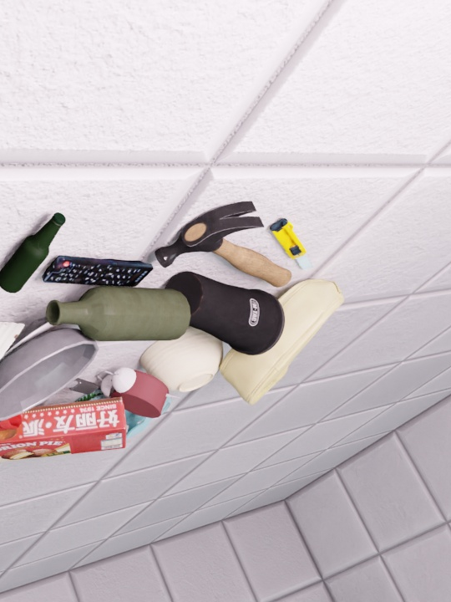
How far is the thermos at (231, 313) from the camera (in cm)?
115.4
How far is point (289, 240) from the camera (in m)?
1.142
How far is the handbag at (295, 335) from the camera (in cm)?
131.8
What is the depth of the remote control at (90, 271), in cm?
96.9
